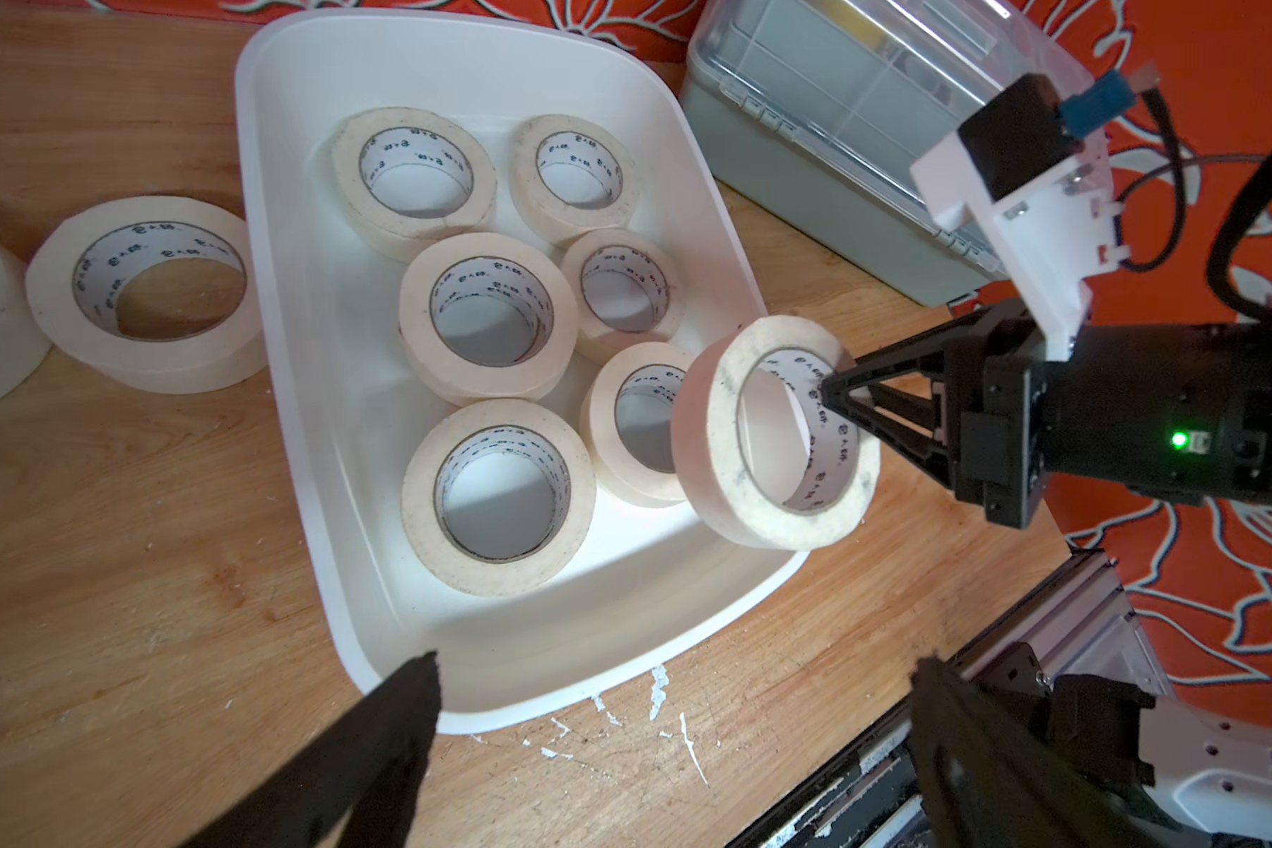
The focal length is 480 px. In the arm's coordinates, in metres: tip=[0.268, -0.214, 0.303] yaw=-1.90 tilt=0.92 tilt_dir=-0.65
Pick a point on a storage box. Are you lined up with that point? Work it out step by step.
Storage box: at (313, 367)
Where the gripper would land if lowered straight down: (519, 635)
Gap right in the image ≈ -0.140 m
Gap up in the image ≈ 0.139 m
Image right, in the arm's axes = (cos(yaw), sin(yaw)) = (cos(-1.90), sin(-1.90)) = (-0.323, -0.946)
Image up, in the arm's axes = (-sin(yaw), cos(yaw)) = (0.946, -0.323)
Move = gap right · image right + gap up · image up = -0.140 · (-0.323, -0.946) + 0.139 · (0.946, -0.323) = (0.177, 0.088) m
Target = tip + move = (0.268, -0.214) + (0.177, 0.088) = (0.445, -0.126) m
Distance to move = √(0.177² + 0.088²) = 0.198 m
Lined up (within 0.02 m)? 0.198 ≥ 0.02, so no
